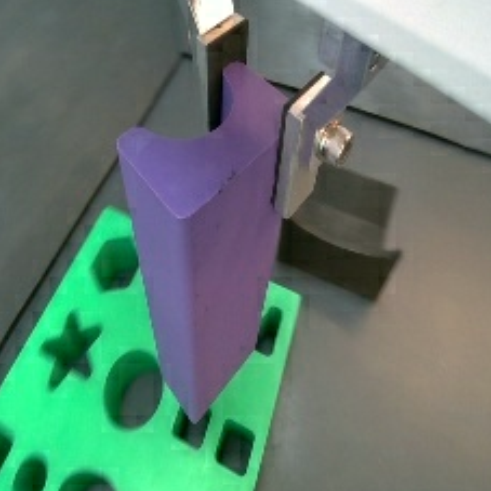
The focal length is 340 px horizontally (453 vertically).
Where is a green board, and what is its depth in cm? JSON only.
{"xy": [59, 425], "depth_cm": 28.5}
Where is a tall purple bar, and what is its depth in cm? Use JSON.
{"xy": [206, 221], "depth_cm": 12.5}
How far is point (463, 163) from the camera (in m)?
0.47
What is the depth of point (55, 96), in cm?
38.3
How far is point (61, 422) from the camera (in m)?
0.28
